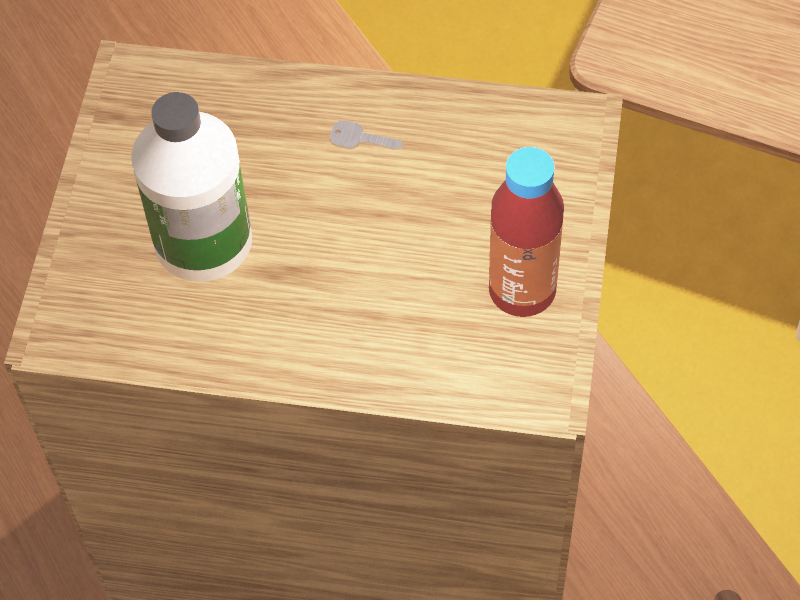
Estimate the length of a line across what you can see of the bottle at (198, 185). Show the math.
Real size ≈ 6.7 cm
Endpoints: (140, 196), (241, 177)
Apparent size = √((241 - 140)² + (196 - 177)²) = 103 px
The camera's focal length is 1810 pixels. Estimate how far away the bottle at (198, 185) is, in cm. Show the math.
Depth = focal length × real size / apparent size = 1810 × 6.7 / 103 = 117.7 cm
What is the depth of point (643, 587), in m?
1.72
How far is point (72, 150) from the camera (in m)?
1.31
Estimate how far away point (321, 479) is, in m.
1.30
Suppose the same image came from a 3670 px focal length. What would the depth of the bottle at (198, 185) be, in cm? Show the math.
Depth = focal length × real size / apparent size = 3670 × 6.7 / 103 = 238.7 cm
